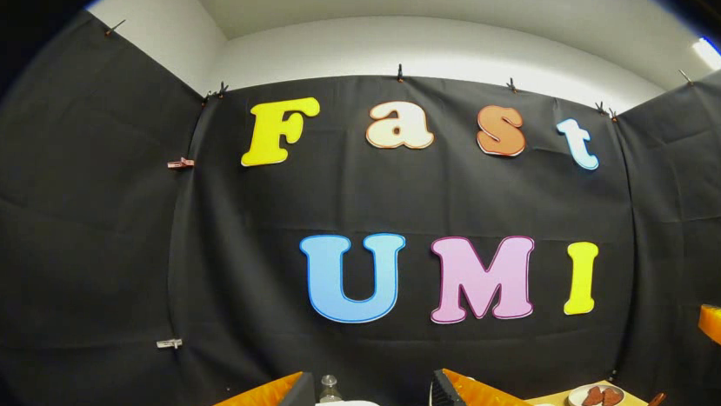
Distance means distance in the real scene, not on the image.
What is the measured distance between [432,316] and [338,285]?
12.30 inches

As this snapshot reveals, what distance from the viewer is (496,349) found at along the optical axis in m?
0.697

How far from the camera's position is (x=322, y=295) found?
2.637 feet

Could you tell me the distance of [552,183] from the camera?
33.22 inches

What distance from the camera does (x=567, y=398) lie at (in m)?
0.469

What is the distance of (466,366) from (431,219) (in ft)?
1.841

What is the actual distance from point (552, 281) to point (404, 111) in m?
0.861

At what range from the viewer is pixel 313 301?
0.799m

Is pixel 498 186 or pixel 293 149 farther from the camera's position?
pixel 293 149

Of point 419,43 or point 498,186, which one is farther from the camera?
point 419,43

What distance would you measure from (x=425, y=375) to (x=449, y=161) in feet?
2.660

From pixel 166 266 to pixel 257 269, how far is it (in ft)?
1.203

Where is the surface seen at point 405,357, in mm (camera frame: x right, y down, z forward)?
(141, 541, 731)

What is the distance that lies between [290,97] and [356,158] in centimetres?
42.3

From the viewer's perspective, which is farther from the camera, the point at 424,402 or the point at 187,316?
the point at 187,316

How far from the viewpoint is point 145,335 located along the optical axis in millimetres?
611

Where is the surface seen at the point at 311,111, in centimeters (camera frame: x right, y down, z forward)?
(-18.3, -39.9, 99.7)

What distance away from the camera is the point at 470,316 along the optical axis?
0.746 metres

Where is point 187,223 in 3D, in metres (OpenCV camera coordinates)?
(-0.636, 0.059, 0.880)

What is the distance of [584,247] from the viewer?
0.761 metres

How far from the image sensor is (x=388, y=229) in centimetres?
85.6
